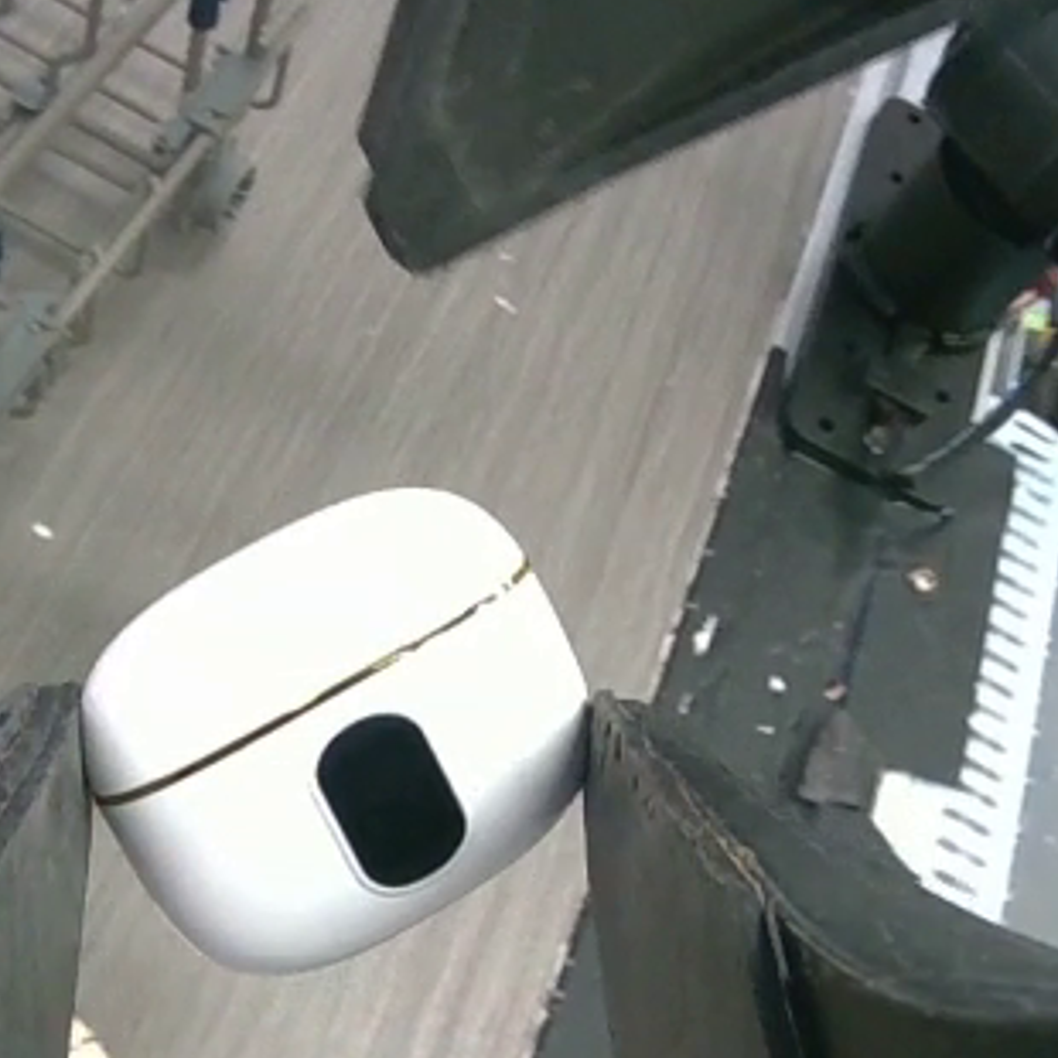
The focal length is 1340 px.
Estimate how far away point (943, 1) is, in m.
0.142
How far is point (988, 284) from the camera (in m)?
0.475
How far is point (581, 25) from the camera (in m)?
0.150
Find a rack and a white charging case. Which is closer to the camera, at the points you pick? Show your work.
Rack: pixel (52, 25), depth ≈ 48.0 cm
White charging case: pixel (336, 732), depth ≈ 13.4 cm
Depths: 13.4 < 48.0
Closer: white charging case
